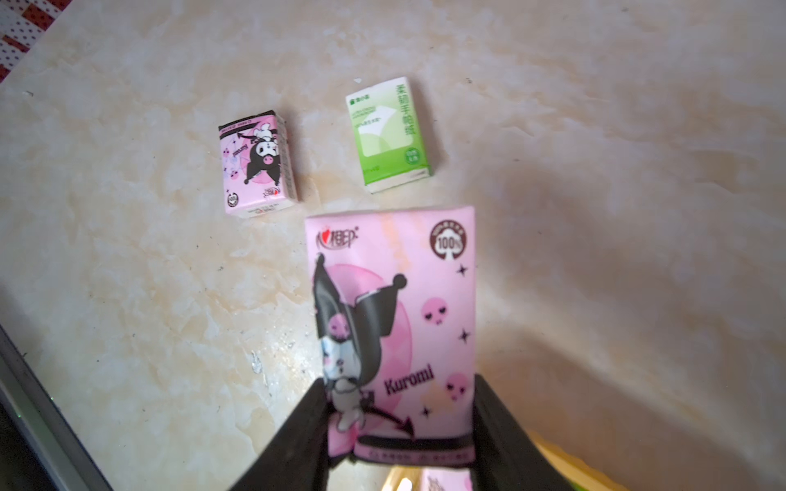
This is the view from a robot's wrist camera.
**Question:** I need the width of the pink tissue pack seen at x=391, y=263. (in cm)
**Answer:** Close to 4.6 cm.

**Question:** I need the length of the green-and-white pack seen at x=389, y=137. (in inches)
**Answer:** It comes to about 3.1 in.

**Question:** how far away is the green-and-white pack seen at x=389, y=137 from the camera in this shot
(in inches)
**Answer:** It's 8.4 in away.

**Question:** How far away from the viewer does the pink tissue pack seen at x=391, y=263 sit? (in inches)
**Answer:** About 3.2 in.

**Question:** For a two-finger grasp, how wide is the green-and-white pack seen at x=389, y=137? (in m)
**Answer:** Close to 0.050 m.

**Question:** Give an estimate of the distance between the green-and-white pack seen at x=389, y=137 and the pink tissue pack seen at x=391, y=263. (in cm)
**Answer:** ~15.6 cm

